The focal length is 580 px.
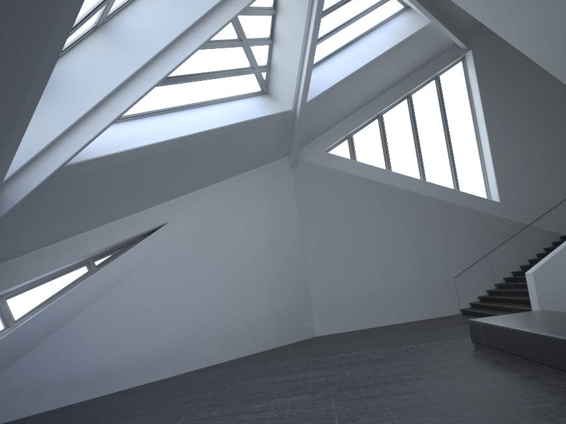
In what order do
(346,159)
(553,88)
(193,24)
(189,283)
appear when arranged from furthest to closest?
1. (553,88)
2. (346,159)
3. (189,283)
4. (193,24)

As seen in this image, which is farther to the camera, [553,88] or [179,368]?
[553,88]

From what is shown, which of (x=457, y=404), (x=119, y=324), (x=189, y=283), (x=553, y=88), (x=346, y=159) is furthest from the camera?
(x=553, y=88)

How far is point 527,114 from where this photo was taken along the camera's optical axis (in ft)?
72.0

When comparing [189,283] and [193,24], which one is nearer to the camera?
[193,24]

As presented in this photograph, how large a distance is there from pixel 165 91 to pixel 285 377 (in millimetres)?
7263

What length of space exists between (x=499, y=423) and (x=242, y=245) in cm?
1112

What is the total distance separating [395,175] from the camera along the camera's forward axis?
20.3m

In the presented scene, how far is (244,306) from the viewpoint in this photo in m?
16.0

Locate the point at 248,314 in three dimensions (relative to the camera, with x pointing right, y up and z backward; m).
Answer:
(-0.95, -2.85, -16.07)

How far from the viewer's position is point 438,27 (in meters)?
19.5

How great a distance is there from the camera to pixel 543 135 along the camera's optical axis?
22.0 meters

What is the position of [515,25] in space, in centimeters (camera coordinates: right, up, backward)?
(537, 430, -1342)

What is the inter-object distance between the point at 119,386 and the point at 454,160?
1469 centimetres

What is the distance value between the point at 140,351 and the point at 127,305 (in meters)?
1.06

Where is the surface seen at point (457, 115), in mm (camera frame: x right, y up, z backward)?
(6584, 3632, -21935)

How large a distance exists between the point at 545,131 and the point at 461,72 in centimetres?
389

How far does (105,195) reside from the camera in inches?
486

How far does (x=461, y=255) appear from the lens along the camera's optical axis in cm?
2035

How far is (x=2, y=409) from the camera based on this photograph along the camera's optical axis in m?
10.00

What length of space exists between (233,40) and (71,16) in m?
10.8

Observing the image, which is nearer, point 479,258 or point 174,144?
point 174,144

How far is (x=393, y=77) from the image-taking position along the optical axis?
20380 mm
